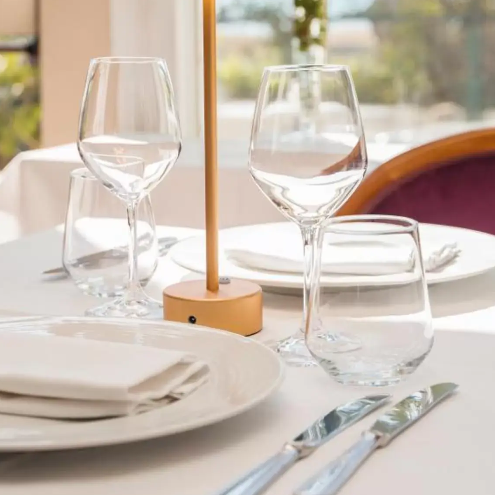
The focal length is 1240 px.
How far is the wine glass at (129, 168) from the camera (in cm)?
97.8
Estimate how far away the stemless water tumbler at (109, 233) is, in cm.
103.8
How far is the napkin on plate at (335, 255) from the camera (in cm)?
75.7
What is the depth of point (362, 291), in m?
0.770
